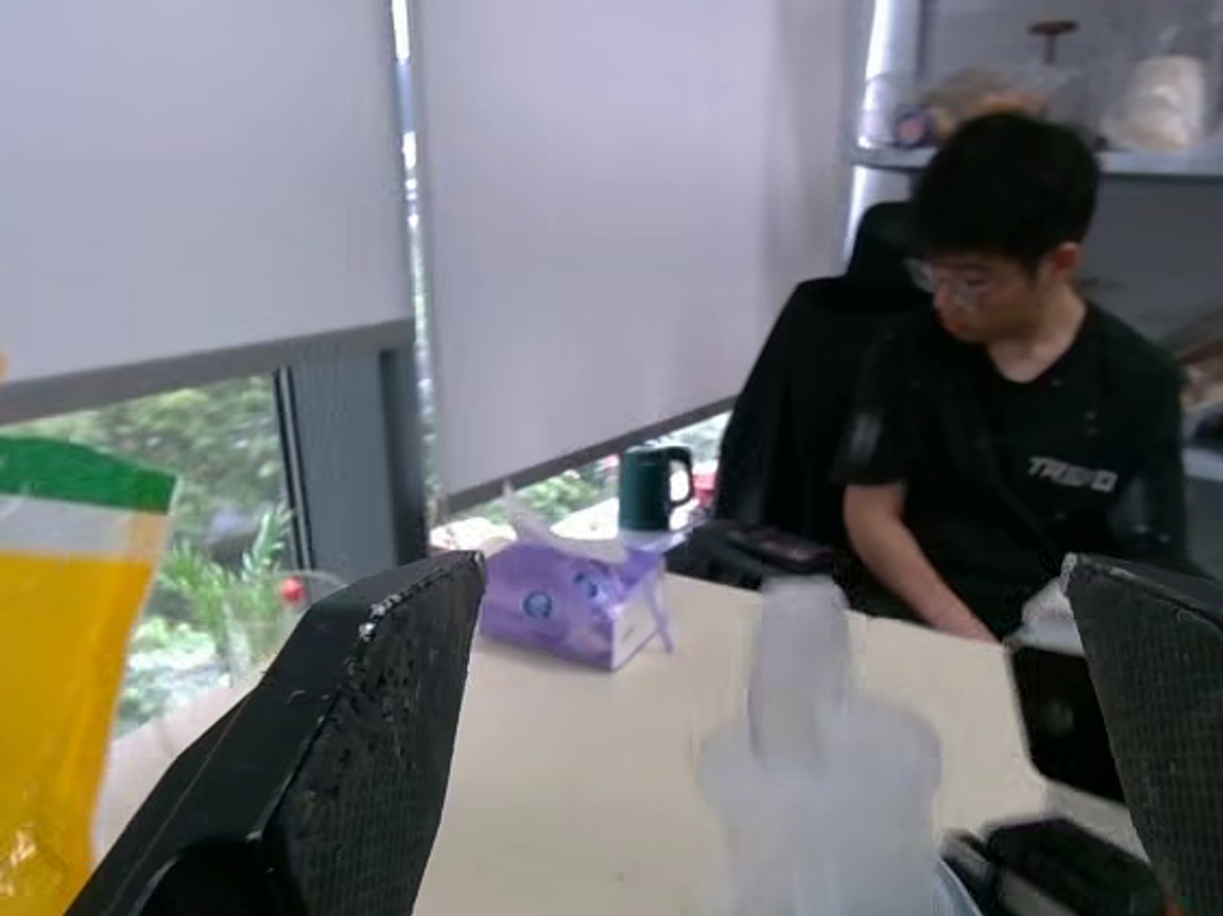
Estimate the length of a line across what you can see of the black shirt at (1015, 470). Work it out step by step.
Physical size ~ 41.2 cm
Edges: (840, 475), (1180, 466)
Apparent size = sqrt((1180 - 840)**2 + (475 - 466)**2) = 340 px
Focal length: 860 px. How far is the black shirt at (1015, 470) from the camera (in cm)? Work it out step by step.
Depth = focal length * physical size / apparent size = 860 * 41.2 / 340 = 104.2 cm
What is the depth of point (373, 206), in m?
0.899
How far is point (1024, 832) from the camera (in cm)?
19.1
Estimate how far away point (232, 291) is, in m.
0.801
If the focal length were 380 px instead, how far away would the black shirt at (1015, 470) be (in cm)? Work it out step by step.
Depth = focal length * physical size / apparent size = 380 * 41.2 / 340 = 46.0 cm
